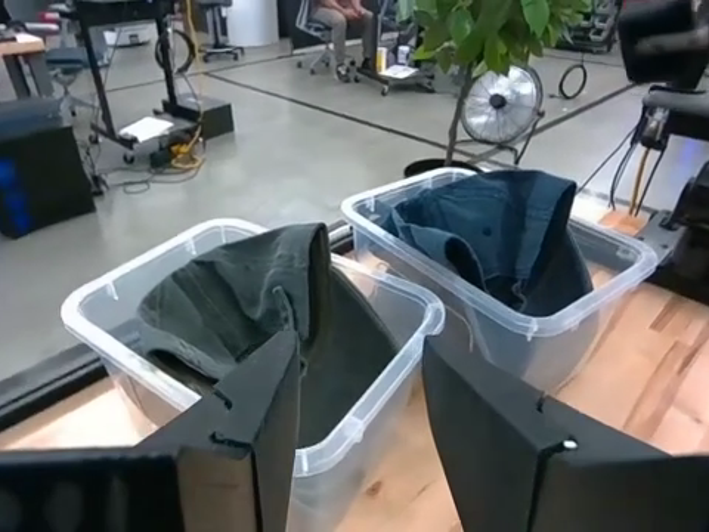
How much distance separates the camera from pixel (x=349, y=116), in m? 4.074
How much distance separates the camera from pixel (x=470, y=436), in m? 0.081
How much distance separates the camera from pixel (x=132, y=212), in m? 2.589
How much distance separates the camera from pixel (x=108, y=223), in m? 2.472
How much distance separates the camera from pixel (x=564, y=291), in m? 0.456
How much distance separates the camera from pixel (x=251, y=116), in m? 4.006
